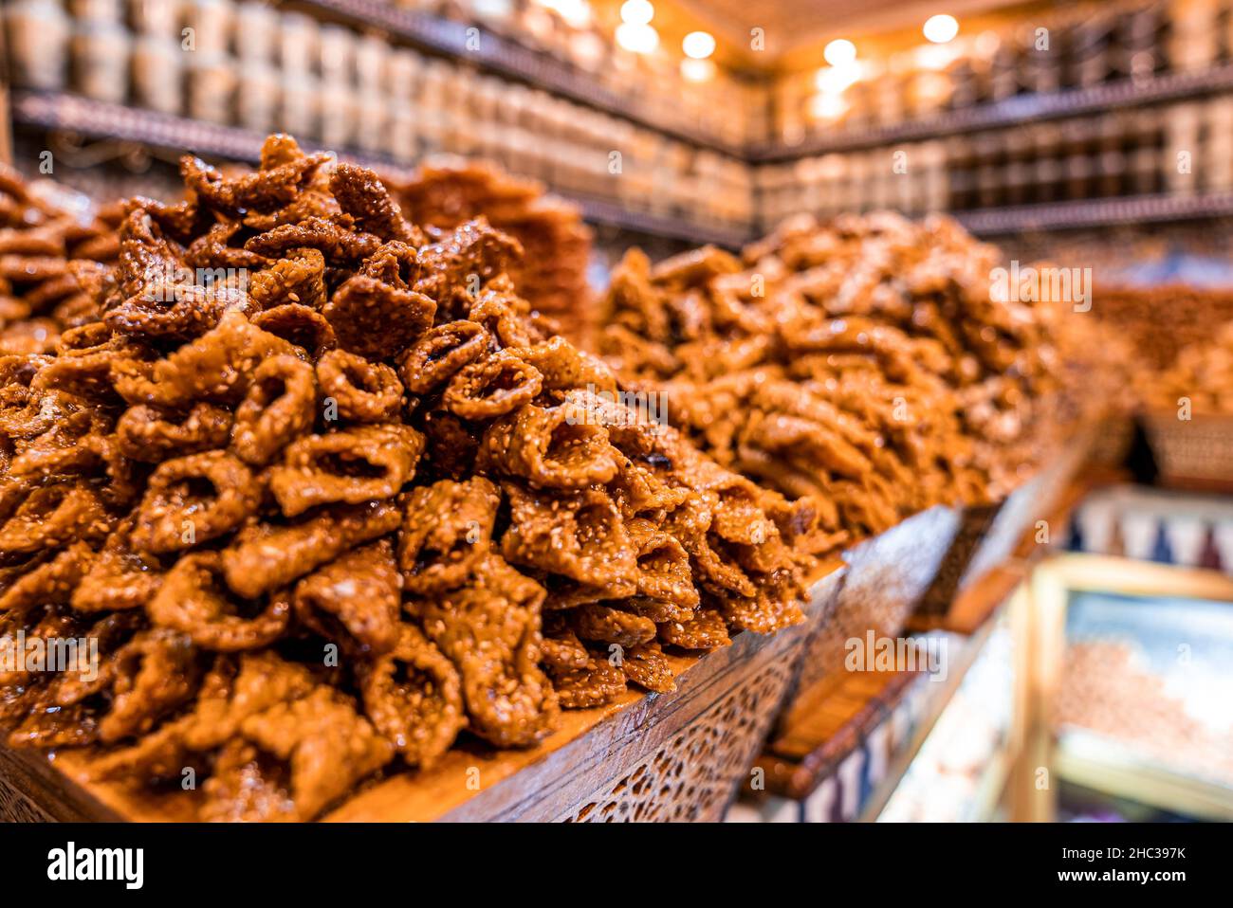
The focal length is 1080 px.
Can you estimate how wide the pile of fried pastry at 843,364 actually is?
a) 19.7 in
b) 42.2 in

a

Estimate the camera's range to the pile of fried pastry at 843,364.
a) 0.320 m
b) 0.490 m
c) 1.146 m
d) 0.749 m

c

